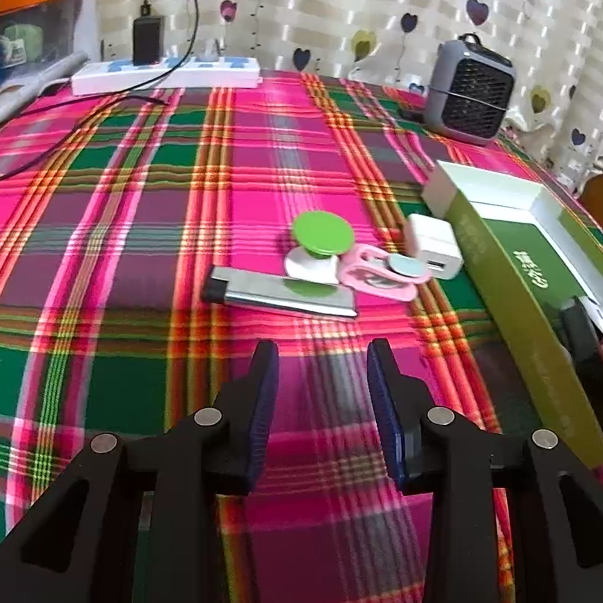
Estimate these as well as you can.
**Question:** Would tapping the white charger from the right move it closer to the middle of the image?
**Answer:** yes

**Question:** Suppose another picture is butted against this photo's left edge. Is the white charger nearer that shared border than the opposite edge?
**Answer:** no

